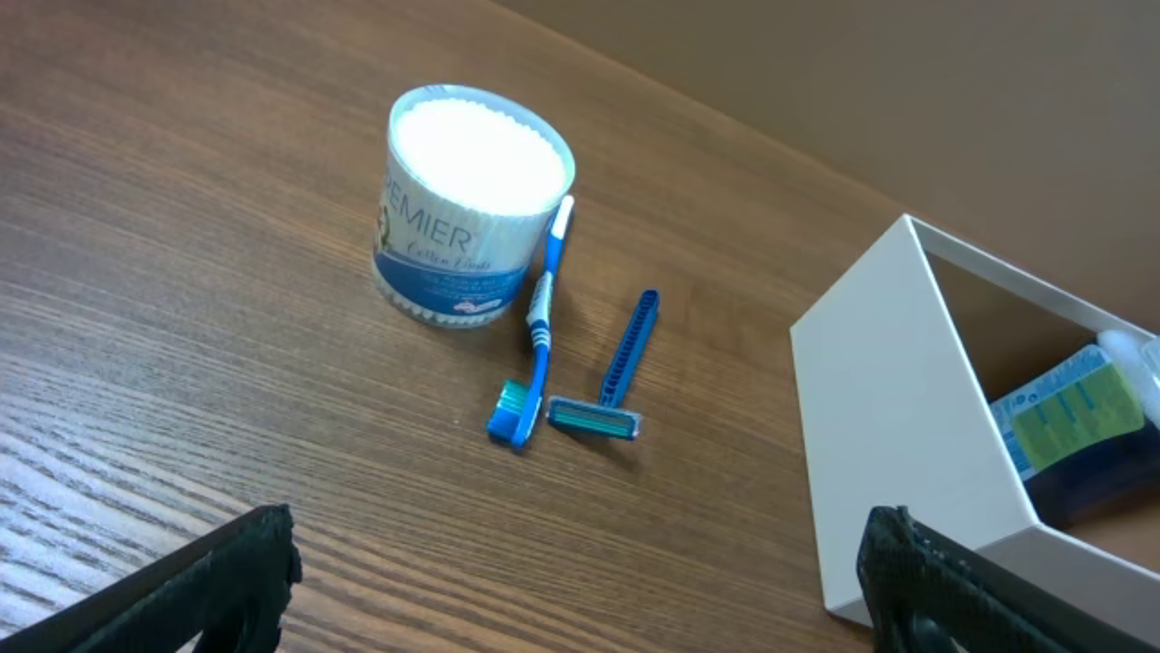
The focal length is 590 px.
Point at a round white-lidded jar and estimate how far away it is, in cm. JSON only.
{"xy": [481, 164], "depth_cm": 24.7}
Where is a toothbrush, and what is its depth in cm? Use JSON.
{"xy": [517, 407], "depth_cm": 25.9}
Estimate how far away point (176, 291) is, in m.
0.241
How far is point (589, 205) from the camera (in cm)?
38.9
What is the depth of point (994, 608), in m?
0.065
